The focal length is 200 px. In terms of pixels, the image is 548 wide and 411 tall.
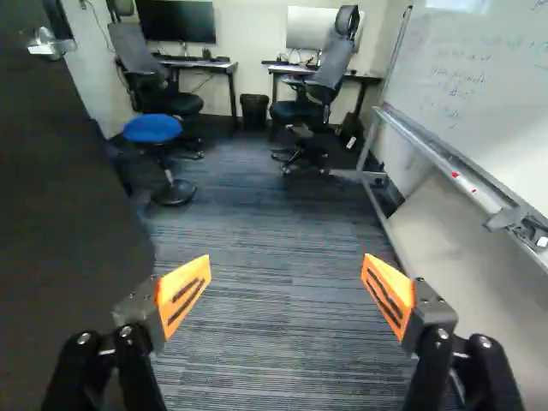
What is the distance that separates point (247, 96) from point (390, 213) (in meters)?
2.285

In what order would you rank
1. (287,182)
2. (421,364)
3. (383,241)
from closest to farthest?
(421,364) < (383,241) < (287,182)

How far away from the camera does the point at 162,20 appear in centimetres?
217.5

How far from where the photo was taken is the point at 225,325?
3.122 ft

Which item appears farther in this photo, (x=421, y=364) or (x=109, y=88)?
(x=109, y=88)

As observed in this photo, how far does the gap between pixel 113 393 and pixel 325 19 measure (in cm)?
323.2

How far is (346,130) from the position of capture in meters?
2.613

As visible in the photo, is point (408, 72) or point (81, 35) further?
point (81, 35)

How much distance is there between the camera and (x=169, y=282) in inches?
5.40

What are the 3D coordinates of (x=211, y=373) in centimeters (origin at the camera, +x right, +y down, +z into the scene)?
(-28.0, 64.0, 81.2)

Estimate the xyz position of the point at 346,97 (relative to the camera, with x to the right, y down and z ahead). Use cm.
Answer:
(87.4, -156.5, 273.3)

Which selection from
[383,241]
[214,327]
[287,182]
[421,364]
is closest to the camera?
[421,364]

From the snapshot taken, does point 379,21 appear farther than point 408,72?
Yes

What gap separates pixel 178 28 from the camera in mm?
2233

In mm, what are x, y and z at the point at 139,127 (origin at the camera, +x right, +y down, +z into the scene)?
(-853, -524, 1228)

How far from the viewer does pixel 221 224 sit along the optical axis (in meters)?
1.440

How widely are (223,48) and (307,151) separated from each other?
1.668 m

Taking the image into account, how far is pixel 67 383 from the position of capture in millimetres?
79

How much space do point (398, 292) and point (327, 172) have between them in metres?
1.994

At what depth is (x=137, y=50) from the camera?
1707 millimetres

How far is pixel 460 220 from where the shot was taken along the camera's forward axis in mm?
961

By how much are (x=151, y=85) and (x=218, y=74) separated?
1094 millimetres

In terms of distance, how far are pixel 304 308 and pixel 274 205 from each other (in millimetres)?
830
